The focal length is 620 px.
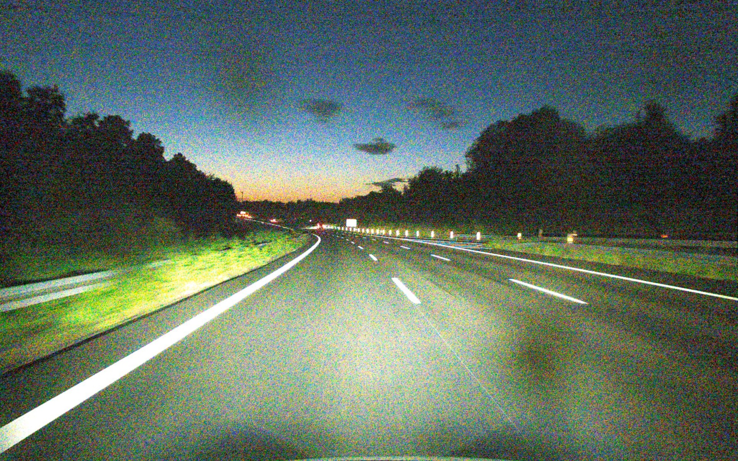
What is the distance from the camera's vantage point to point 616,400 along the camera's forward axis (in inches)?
224

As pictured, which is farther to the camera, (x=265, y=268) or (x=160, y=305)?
(x=265, y=268)

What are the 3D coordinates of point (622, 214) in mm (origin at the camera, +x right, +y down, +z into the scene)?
(21464, -972, 53860)

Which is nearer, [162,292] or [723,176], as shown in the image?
[162,292]

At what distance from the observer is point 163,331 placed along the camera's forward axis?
8.95 m

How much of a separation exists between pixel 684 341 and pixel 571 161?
188 feet

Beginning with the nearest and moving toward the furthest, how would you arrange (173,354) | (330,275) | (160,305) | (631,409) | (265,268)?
(631,409) → (173,354) → (160,305) → (330,275) → (265,268)

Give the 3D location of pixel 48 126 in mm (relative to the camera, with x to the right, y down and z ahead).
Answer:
(-37077, -10796, 70475)

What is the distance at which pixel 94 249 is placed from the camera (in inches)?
511

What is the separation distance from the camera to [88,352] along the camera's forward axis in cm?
756

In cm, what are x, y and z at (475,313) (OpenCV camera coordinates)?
(185, 152, 1138)

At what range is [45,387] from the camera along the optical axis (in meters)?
5.90

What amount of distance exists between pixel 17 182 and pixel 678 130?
56933 mm

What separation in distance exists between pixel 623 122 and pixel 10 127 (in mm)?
60624

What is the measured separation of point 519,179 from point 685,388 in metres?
67.8

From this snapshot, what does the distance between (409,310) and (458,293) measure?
3.81 metres

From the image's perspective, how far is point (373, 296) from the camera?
46.1 feet

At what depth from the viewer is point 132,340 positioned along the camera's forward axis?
8456 mm

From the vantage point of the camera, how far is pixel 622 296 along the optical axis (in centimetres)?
1470

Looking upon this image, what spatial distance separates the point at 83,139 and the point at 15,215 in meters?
26.0

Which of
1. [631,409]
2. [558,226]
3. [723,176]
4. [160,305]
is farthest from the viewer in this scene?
[558,226]

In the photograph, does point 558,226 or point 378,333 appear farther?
point 558,226

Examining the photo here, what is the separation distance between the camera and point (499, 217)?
234 feet
